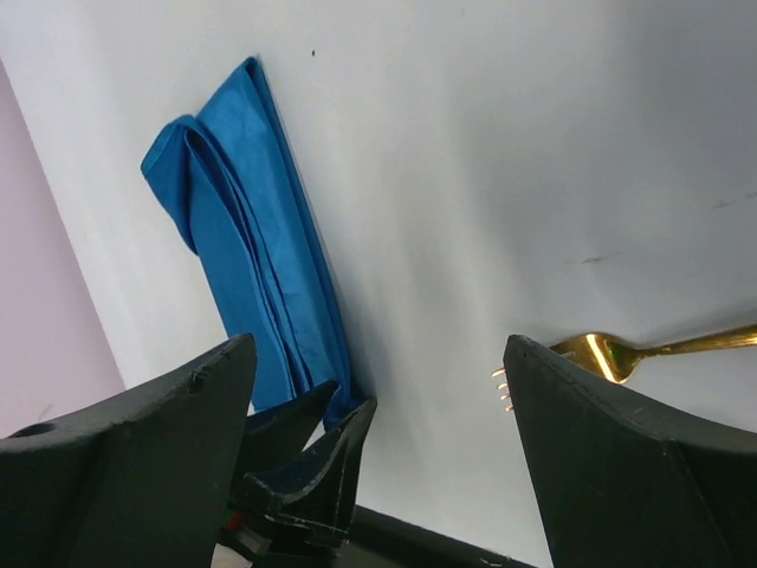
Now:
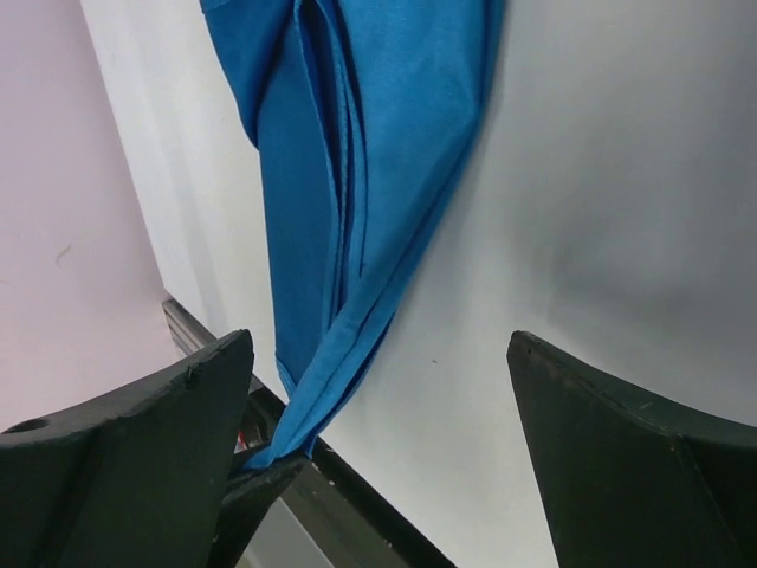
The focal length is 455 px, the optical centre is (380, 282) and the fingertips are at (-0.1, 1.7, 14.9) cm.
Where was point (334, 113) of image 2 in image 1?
[228, 193]
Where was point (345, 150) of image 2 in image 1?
[241, 214]
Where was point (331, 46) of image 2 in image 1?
[214, 156]
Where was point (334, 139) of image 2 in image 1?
[233, 210]
